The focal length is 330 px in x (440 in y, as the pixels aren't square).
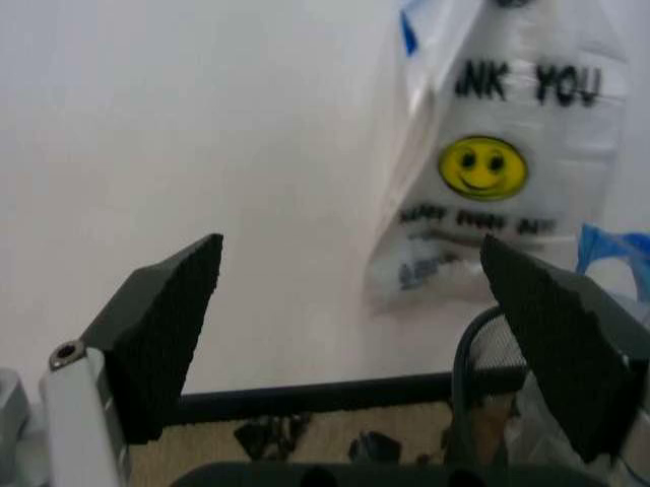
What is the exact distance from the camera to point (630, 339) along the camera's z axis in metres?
0.074

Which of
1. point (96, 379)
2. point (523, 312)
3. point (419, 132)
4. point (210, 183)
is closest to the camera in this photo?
point (96, 379)

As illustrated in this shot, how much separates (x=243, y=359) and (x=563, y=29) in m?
0.558

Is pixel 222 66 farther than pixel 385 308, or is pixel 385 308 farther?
pixel 385 308

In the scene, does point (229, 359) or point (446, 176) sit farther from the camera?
point (229, 359)

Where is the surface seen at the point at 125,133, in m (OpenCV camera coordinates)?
(-0.245, -0.105, 0.407)

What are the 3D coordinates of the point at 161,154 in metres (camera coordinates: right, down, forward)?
(-0.206, -0.088, 0.420)

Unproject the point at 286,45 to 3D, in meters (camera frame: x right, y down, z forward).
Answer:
(-0.042, -0.179, 0.389)

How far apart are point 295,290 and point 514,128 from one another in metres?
0.346

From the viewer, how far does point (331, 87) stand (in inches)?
16.18

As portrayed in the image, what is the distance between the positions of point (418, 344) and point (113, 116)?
0.522 metres

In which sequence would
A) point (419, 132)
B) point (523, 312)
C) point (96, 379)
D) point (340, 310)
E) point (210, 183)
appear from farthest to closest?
point (340, 310) → point (210, 183) → point (419, 132) → point (523, 312) → point (96, 379)

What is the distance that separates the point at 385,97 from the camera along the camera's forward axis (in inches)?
16.56

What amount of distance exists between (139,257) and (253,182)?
186 millimetres

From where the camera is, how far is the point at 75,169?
0.417 metres

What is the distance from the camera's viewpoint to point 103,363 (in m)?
0.072

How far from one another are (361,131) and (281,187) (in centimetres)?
12.0

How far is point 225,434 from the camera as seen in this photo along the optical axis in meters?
0.572

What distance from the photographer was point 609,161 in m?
0.426

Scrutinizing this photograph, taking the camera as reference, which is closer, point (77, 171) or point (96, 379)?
point (96, 379)

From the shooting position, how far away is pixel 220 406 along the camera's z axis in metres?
0.577

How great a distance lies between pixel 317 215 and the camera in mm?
470

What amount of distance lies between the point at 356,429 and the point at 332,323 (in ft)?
0.545
